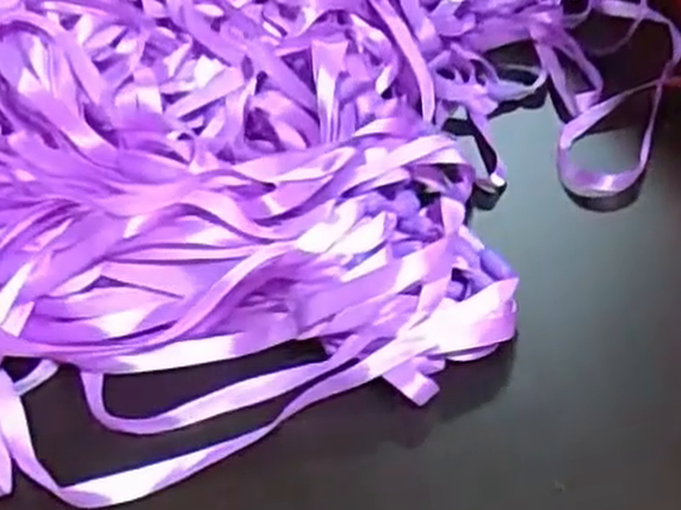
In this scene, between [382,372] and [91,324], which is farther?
[91,324]

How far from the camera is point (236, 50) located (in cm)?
45.1

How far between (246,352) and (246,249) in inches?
1.70

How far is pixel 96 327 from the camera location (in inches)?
15.05

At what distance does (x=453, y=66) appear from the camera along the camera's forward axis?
49.3 centimetres

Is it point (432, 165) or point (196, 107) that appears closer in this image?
point (432, 165)

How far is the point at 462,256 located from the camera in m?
0.372

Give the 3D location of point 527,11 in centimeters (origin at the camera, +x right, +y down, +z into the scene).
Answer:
(11.0, -14.3, 51.4)

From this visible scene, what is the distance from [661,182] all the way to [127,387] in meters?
0.306

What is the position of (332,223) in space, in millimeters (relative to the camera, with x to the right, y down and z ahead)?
(-3, -13, 367)

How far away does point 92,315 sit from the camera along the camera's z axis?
0.387 meters

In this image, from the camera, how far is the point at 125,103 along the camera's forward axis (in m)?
0.437

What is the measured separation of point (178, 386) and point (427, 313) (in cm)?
10.9

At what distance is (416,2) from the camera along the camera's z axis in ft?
1.665

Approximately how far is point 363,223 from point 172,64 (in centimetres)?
15.6

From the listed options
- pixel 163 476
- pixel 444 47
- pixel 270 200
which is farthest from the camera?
pixel 444 47

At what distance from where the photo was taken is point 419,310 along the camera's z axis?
35.1 centimetres

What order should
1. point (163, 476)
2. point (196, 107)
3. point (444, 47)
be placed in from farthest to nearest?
point (444, 47), point (196, 107), point (163, 476)

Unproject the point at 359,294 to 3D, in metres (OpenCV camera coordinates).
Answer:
(0.008, 0.016, 0.352)

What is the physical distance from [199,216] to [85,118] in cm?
10.8

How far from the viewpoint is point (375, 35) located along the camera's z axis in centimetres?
45.9

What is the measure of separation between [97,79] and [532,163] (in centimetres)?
23.5

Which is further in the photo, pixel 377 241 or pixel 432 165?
pixel 432 165
